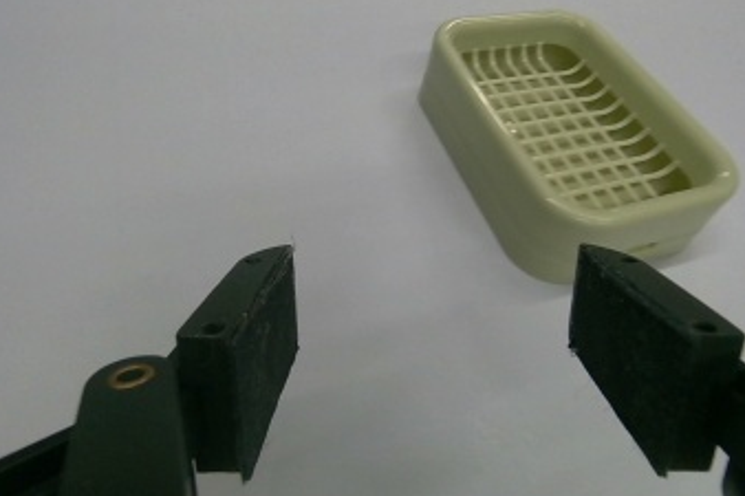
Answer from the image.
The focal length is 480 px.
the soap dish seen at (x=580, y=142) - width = 13.2cm
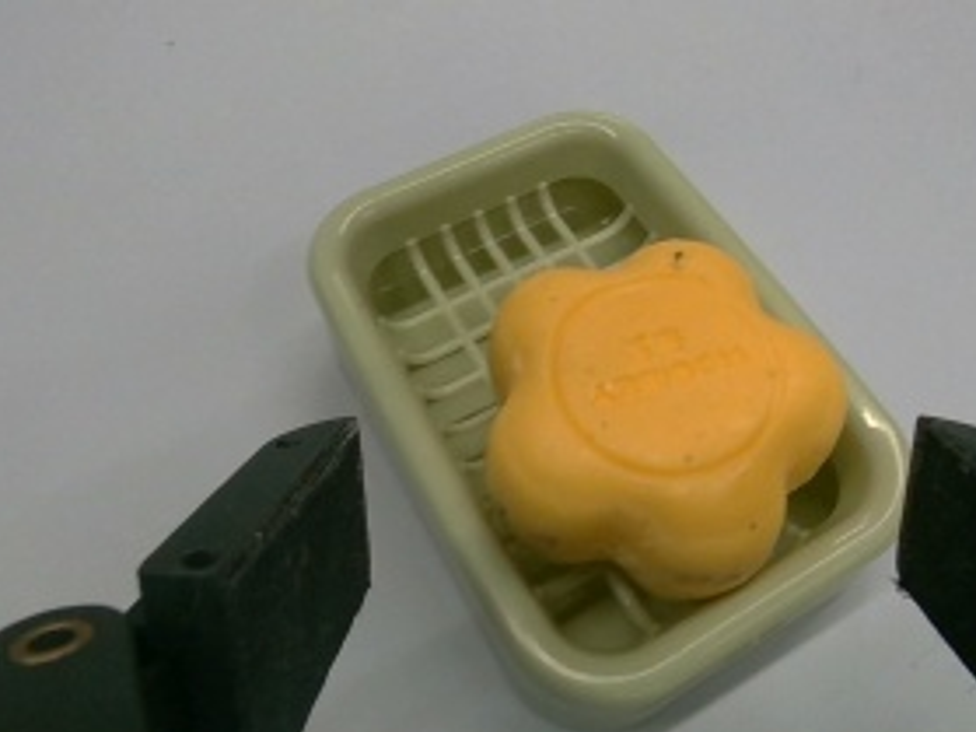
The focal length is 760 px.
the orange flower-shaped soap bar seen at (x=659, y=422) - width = 6.2cm
